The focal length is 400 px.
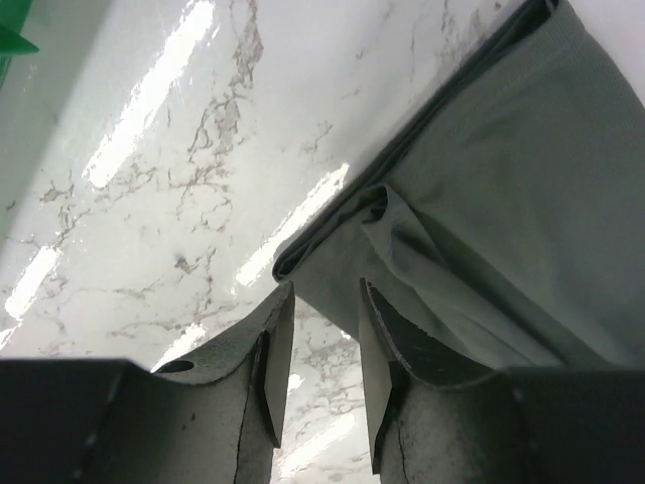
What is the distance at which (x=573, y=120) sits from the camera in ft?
0.643

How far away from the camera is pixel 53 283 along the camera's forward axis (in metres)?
0.219

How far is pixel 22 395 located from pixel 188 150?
0.171 m

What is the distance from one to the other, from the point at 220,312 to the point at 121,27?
0.503 ft

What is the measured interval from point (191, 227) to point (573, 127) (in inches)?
8.00

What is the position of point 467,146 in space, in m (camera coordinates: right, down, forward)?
(0.070, -0.049, 0.198)

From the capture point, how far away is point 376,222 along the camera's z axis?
0.198 m

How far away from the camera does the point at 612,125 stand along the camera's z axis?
200 millimetres

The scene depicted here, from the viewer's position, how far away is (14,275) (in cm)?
21.4

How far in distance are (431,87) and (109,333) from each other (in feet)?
0.755

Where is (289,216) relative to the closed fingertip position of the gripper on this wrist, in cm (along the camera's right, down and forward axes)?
(-1.9, -3.3, 6.1)

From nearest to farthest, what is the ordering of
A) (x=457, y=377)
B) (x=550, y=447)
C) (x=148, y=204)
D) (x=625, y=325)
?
1. (x=550, y=447)
2. (x=457, y=377)
3. (x=148, y=204)
4. (x=625, y=325)

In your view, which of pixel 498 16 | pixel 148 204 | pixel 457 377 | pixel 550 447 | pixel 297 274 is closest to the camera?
pixel 550 447

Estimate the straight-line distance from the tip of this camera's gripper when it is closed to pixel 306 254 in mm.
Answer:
70

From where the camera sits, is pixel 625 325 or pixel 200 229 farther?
pixel 625 325

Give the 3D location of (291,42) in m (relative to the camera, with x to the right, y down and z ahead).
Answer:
(-0.016, -0.087, 0.169)

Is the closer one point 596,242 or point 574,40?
point 574,40

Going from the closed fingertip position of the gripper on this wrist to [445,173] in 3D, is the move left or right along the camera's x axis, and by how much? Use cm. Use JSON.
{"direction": "right", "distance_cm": 6.2}

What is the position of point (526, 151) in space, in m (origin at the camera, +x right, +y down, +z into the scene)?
(0.102, -0.047, 0.203)

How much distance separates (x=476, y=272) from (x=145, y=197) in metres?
0.190

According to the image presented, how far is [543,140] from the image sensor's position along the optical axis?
20.0cm

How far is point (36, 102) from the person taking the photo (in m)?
0.172

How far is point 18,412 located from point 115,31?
17.6cm

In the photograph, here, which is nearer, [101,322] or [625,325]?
[101,322]

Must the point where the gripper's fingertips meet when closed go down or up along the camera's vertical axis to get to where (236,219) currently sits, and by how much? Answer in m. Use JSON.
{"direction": "up", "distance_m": 0.031}

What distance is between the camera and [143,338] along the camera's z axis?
244 millimetres

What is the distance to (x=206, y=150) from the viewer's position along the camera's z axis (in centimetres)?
18.9
